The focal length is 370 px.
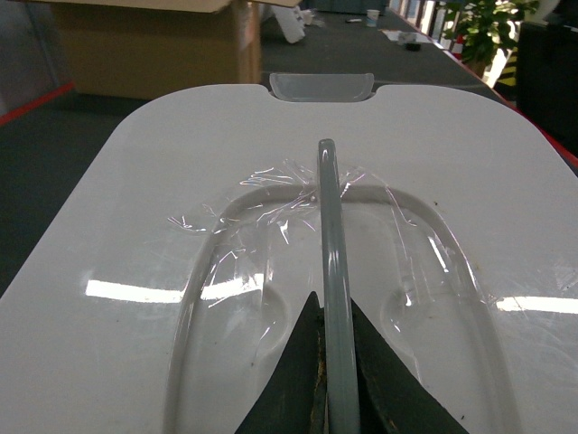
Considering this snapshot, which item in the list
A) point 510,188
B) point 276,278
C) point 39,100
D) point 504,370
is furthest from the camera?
point 39,100

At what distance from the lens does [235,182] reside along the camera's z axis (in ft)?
0.54

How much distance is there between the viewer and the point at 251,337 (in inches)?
4.56

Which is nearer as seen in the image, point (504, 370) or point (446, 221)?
point (504, 370)

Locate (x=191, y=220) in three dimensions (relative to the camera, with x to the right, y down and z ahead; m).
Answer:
(-0.042, -0.002, 0.150)

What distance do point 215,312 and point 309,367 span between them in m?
0.06

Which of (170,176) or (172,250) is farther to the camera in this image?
(170,176)

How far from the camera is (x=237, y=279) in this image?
0.13m

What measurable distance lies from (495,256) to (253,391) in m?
0.10

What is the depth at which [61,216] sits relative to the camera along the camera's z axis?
0.499 ft

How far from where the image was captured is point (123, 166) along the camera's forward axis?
6.85 inches

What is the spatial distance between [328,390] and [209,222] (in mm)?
96

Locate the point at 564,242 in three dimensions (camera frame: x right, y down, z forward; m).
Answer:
(0.107, 0.008, 0.142)

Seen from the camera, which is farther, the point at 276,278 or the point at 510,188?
the point at 510,188

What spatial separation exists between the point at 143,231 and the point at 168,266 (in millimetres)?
23

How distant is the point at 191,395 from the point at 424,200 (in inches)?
4.62

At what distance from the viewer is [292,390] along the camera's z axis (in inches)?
2.56

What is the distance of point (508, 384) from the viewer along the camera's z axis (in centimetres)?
10.4

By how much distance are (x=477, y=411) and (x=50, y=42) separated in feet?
4.11

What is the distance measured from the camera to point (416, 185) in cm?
16.3

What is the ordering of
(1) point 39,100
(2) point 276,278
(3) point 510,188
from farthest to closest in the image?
(1) point 39,100 > (3) point 510,188 > (2) point 276,278

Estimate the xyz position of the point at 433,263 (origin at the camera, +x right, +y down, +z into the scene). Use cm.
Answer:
(5.2, 1.5, 13.4)

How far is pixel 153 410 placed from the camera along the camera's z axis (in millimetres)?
100
